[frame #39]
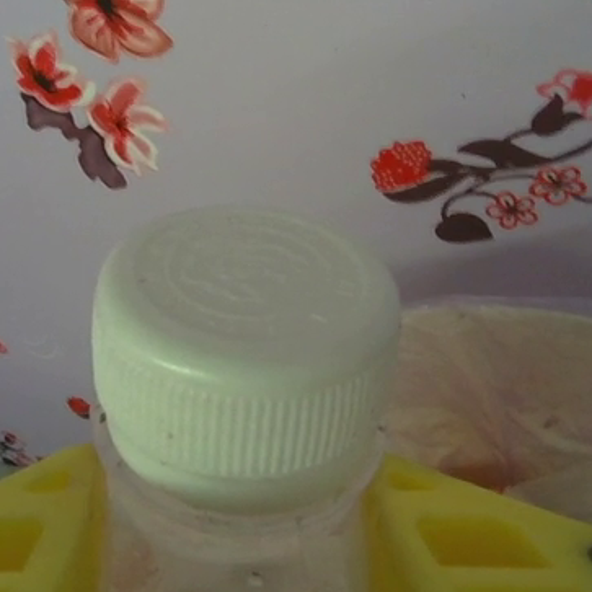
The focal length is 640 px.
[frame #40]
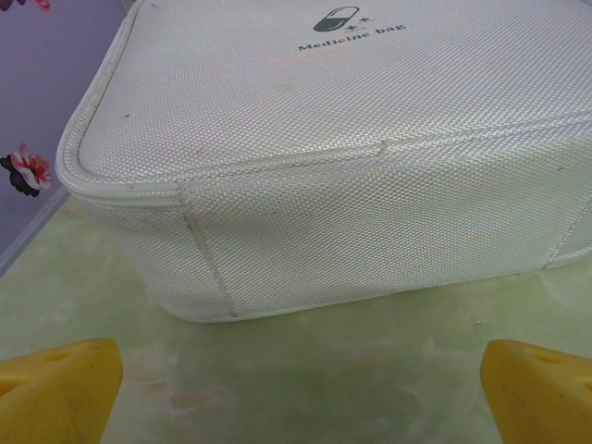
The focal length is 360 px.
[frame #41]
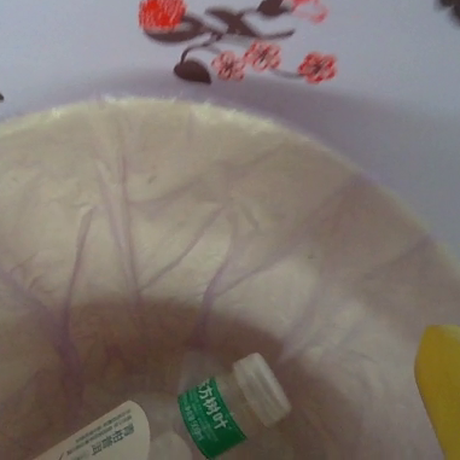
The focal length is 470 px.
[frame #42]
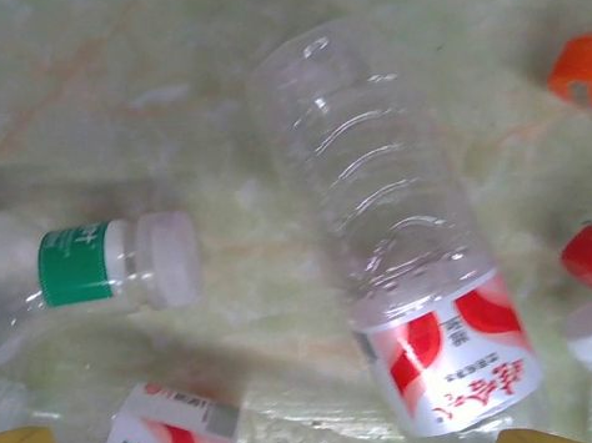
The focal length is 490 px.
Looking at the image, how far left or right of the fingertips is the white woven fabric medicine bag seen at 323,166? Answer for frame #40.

right by 0.7 cm

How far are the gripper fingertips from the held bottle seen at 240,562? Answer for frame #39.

1.8 cm

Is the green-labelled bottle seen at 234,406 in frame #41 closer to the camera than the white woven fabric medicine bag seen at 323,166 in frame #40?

no

